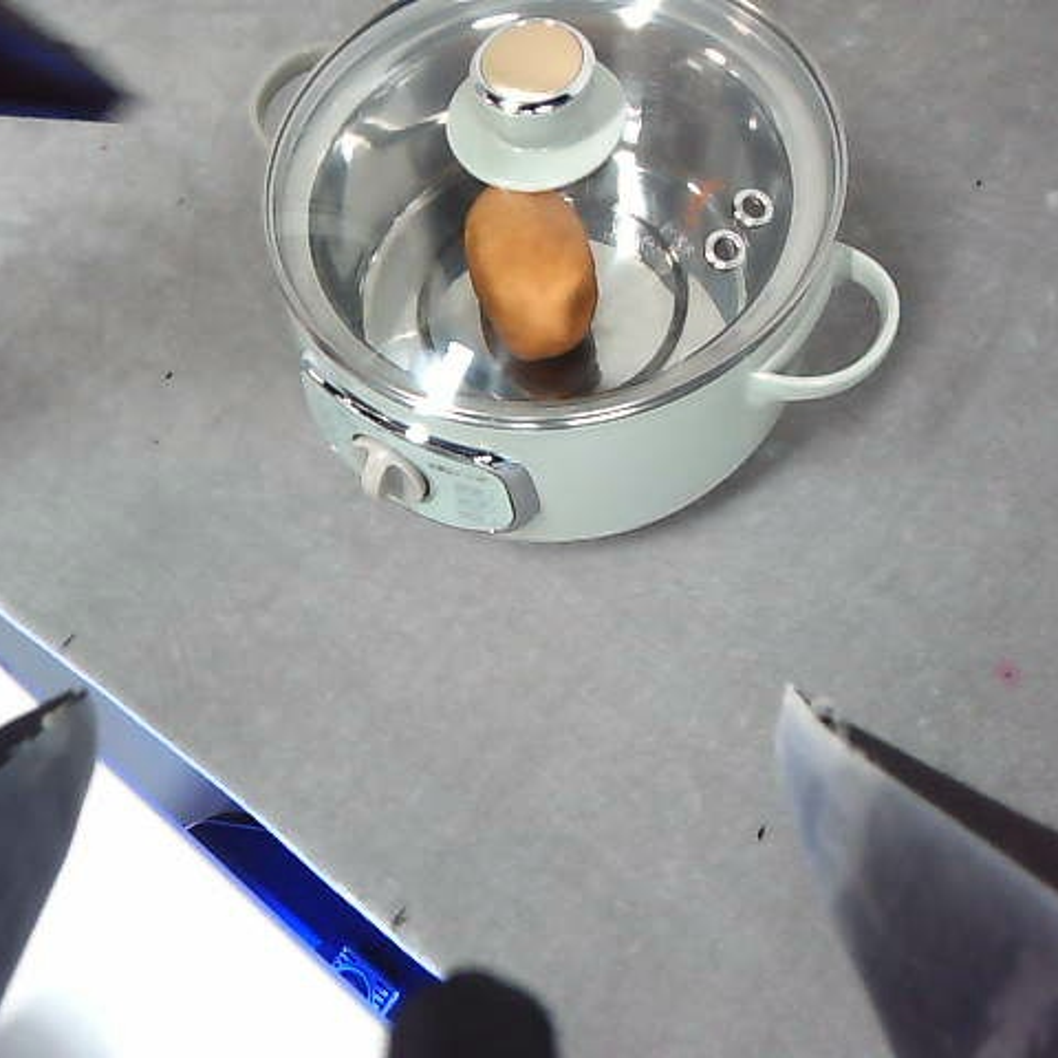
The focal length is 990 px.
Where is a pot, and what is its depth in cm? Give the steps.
Location: (620, 477)
Edge pixels: (294, 323), (847, 180)
Apparent span = √((847 - 294)² + (323 - 180)²) = 571 px
True span ≈ 23.0 cm
Depth = focal length × true span / apparent span = 990 × 23.0 / 571 = 39.9 cm
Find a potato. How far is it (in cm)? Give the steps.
Location: (530, 270)
Edge pixels: (472, 282), (594, 262)
Apparent span = √((594 - 472)² + (282 - 262)²) = 124 px
True span ≈ 5.5 cm
Depth = focal length × true span / apparent span = 990 × 5.5 / 124 = 43.9 cm
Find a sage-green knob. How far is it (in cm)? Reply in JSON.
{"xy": [530, 91], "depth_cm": 36.1}
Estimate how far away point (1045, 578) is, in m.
0.462
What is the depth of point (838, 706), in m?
0.453
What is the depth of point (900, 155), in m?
0.558
